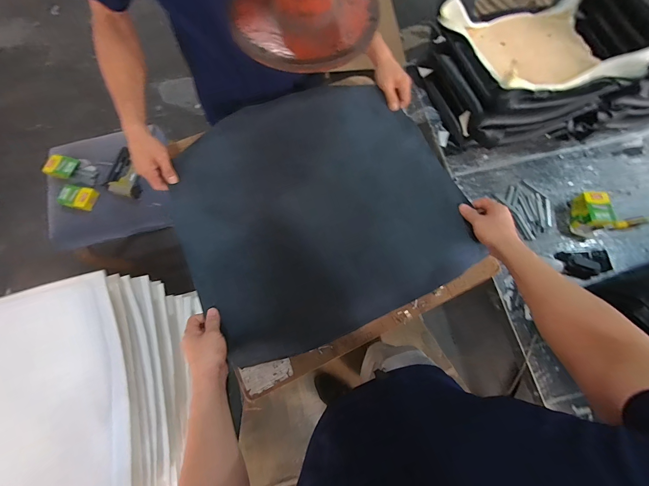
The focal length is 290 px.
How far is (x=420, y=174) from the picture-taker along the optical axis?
0.62 meters

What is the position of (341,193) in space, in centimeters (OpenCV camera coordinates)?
(3.9, -11.0, 64.5)

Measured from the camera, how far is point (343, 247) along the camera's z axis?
0.63 meters

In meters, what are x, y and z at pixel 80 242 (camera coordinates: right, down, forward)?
(-0.891, -0.003, 1.060)

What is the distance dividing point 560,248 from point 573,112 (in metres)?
0.51

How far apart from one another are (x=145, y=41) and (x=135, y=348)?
197.7 centimetres

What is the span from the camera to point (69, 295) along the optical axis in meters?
0.77

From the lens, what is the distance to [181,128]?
2135mm

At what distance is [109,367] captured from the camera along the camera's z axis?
0.76 meters

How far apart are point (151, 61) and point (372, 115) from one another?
1954mm

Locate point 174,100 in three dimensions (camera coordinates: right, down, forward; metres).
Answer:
(-1.060, -1.004, 2.050)

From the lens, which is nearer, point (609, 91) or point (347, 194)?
point (347, 194)

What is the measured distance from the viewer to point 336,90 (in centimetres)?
72.7

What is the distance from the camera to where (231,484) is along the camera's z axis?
37.9cm

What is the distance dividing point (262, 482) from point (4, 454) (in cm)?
81.9

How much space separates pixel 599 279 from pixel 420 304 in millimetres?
714

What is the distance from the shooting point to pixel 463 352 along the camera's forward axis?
4.936 feet

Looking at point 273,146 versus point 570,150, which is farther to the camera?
point 570,150

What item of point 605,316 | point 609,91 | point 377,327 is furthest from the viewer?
point 609,91

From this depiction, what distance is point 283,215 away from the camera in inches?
25.64

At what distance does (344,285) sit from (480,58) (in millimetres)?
930

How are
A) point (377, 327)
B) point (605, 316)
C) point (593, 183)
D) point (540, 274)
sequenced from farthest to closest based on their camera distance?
point (593, 183) > point (377, 327) > point (540, 274) > point (605, 316)

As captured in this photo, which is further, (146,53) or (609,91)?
(146,53)
